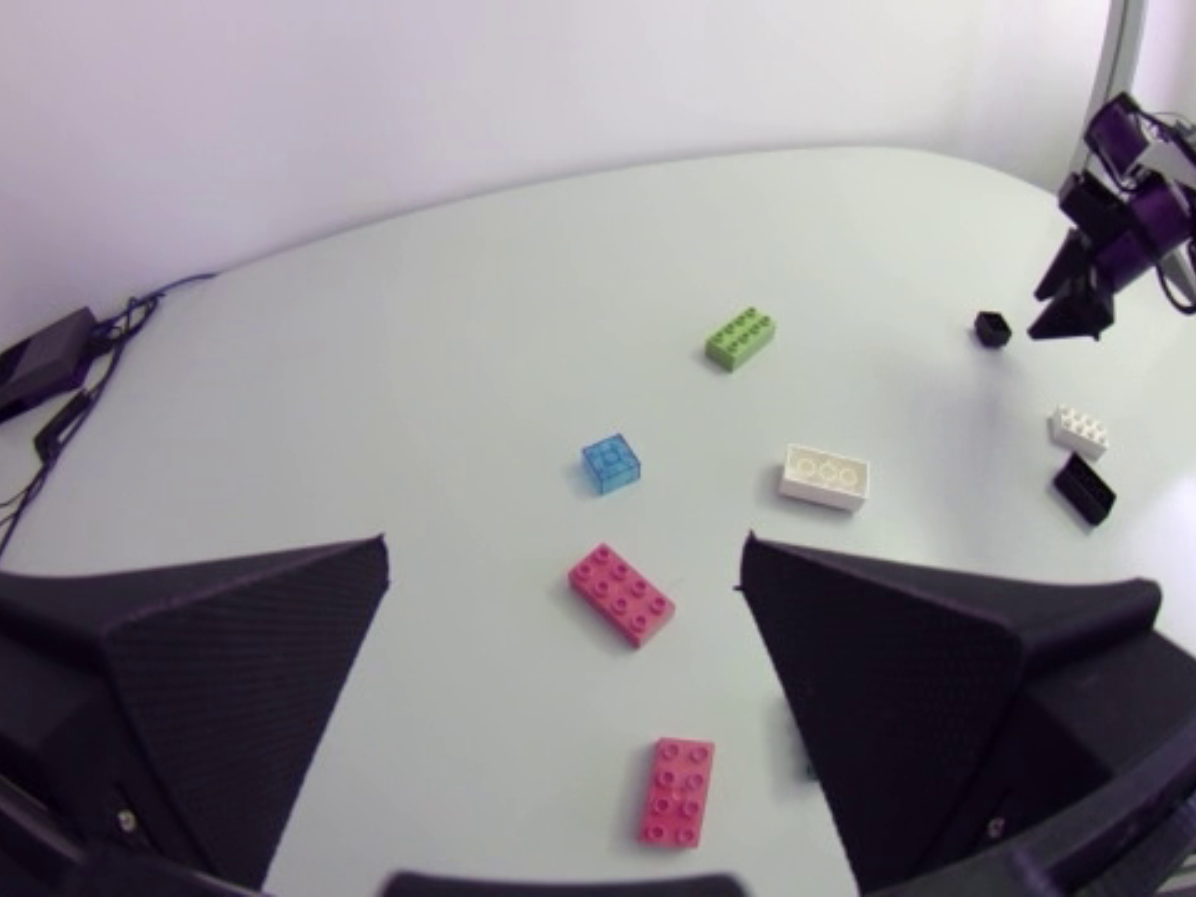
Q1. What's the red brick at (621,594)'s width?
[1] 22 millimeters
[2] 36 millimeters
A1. 2

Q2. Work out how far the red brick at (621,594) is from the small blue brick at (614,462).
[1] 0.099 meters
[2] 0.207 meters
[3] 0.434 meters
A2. 1

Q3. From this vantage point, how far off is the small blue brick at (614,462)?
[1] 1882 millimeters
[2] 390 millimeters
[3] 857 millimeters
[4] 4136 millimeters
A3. 2

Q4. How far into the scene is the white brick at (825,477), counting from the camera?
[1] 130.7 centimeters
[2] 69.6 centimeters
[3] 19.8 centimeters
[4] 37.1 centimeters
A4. 4

